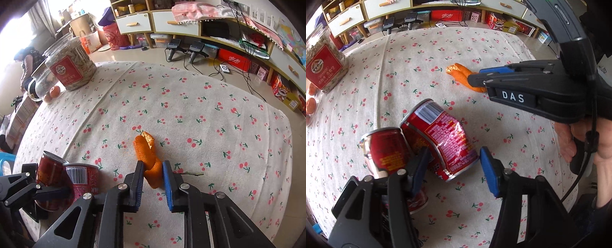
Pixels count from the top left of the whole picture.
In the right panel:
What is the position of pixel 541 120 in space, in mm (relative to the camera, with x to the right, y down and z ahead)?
(162, 1, 175)

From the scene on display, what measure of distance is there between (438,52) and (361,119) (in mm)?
177

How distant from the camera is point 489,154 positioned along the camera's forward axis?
0.099 meters

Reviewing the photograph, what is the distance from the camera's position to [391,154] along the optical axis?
92mm

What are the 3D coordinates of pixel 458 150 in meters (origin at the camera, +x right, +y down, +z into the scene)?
(0.004, 0.027, 0.103)

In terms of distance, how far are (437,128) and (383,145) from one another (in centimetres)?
5.3

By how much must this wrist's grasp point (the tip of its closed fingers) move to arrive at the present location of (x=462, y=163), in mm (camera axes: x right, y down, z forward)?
(7, 4, -29)

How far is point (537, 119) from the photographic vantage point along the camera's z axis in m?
0.174

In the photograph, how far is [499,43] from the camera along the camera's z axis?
0.751 ft

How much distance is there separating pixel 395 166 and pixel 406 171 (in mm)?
24

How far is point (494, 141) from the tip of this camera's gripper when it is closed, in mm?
62

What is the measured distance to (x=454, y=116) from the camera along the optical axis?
0.523 ft

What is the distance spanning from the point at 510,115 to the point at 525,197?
0.137m

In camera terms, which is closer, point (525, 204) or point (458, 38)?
point (525, 204)

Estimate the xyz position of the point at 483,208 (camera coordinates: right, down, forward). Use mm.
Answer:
(39, 120, 122)

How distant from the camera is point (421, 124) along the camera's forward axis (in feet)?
0.351

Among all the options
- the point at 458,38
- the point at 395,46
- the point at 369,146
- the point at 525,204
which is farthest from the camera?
the point at 458,38

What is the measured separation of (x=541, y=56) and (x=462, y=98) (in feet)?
4.006

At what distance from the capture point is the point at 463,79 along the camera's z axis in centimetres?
16.1

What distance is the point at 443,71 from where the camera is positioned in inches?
7.12

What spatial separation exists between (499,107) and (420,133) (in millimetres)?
124

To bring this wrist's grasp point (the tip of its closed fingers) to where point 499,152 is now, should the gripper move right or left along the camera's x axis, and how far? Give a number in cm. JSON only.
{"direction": "right", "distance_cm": 6.2}

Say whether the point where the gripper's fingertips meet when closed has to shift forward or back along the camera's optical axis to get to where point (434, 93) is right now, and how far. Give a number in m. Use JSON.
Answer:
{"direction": "forward", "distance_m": 0.036}

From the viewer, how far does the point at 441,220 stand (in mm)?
111

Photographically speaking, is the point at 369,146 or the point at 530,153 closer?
the point at 369,146

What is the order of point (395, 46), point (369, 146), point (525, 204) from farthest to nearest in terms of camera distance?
1. point (395, 46)
2. point (525, 204)
3. point (369, 146)
